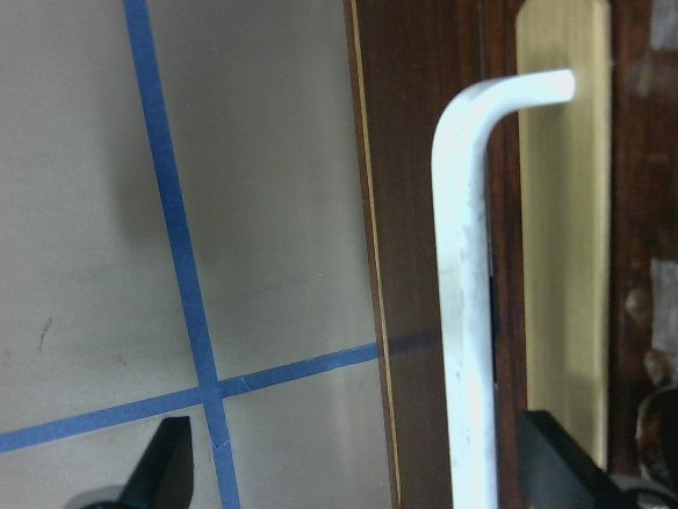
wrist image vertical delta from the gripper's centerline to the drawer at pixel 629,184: Up: 7cm.
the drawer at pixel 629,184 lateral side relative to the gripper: Right.
